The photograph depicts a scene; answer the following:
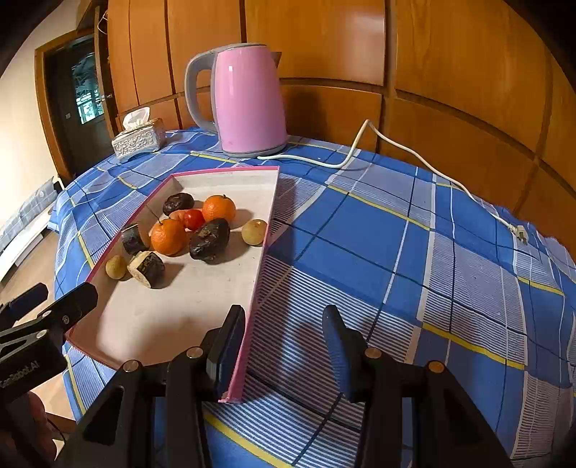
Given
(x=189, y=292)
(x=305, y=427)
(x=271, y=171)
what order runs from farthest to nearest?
(x=271, y=171)
(x=189, y=292)
(x=305, y=427)

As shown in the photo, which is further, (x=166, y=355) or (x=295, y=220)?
(x=295, y=220)

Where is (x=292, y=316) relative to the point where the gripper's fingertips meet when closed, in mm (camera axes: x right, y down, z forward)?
(6, 18, 50)

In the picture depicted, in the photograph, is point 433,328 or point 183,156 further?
point 183,156

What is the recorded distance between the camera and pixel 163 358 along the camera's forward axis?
5.78 inches

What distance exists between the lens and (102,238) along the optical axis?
0.264 metres

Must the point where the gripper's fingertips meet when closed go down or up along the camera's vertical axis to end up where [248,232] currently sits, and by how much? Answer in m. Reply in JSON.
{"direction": "up", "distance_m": 0.055}

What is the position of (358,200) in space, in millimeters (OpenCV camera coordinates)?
(108, -74, 303)

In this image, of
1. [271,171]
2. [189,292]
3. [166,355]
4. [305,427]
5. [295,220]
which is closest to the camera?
[305,427]

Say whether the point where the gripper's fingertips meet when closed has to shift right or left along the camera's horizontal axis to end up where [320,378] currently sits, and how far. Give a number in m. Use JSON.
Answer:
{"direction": "right", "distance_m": 0.026}

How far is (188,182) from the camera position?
0.337m

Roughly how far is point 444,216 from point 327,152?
267 millimetres

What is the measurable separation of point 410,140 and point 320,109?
0.732 ft

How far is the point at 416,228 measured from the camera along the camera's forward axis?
26.3cm

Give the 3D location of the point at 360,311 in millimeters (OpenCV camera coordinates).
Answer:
(69, 53, 183)

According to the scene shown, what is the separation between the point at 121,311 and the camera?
17.6 centimetres

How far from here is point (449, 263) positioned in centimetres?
21.9

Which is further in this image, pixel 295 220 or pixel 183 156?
pixel 183 156

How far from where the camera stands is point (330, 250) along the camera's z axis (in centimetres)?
23.6

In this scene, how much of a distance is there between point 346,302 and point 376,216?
0.145m

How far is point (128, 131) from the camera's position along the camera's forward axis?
512 millimetres

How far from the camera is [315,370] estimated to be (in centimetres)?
14.6

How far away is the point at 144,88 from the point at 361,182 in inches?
42.78

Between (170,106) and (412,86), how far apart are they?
0.871m

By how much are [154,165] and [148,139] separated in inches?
7.01

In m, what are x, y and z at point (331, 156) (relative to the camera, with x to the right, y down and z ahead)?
(0.096, -0.190, 0.410)

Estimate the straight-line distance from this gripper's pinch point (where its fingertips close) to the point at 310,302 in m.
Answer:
0.066
